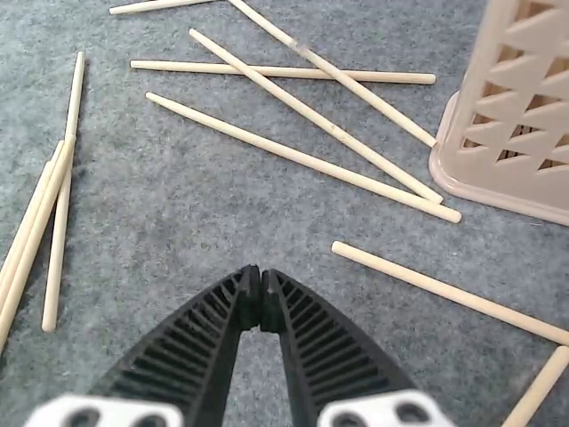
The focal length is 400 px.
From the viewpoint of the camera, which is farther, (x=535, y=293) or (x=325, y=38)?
(x=325, y=38)

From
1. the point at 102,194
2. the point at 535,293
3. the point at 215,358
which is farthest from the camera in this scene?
the point at 102,194

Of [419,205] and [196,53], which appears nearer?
[419,205]

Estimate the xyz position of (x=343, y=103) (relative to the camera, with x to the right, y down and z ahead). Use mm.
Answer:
(29, -64, 233)

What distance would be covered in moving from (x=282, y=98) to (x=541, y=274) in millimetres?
161

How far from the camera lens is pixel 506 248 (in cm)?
18.0

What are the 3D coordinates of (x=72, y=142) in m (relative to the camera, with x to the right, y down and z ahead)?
(-0.131, -0.042, 0.238)

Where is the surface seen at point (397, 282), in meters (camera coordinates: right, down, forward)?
(0.046, 0.030, 0.179)

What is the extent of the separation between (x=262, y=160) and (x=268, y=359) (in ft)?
0.341

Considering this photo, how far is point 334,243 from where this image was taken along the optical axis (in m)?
0.188

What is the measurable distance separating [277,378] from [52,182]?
158mm

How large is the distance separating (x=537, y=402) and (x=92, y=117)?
27.2 cm

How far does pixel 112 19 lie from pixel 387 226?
258 mm

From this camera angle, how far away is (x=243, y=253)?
194mm

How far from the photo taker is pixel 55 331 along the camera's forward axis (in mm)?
186

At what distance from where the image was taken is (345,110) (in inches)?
9.07

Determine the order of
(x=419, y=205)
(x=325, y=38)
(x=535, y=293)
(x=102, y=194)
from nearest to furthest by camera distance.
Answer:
1. (x=535, y=293)
2. (x=419, y=205)
3. (x=102, y=194)
4. (x=325, y=38)

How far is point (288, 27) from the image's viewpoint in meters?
0.272

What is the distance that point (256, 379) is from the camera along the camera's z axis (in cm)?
16.6

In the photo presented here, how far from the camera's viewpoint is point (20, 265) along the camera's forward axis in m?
0.198

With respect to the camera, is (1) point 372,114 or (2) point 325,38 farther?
(2) point 325,38

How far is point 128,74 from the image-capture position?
0.267 metres

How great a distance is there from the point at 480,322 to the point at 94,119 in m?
0.241
